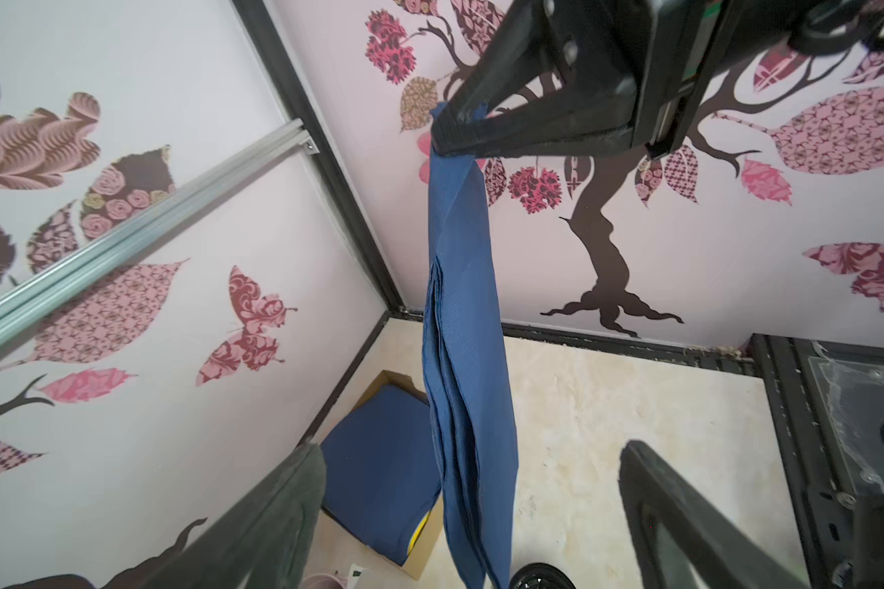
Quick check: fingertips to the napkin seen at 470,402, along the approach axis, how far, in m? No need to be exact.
0.05 m.
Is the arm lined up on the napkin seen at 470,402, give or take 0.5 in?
No.
